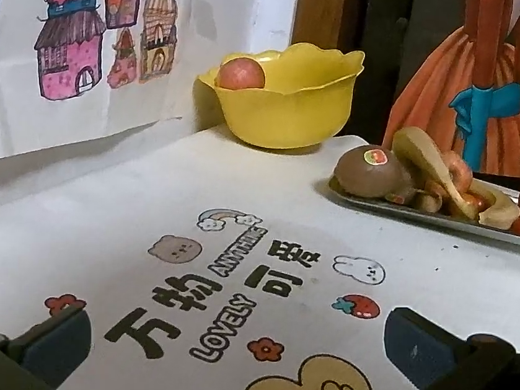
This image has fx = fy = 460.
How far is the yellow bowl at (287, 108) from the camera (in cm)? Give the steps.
Physical span ≈ 17.2 cm
Opposite edges: (214, 96), (352, 96)
Span in pixels = 352 − 214 = 138 px
Depth = focal length × physical span ÷ span in pixels = 460 × 17.2 ÷ 138 = 57.3 cm
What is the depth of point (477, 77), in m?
0.974
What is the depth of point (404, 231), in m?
0.406
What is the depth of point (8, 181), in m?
0.319
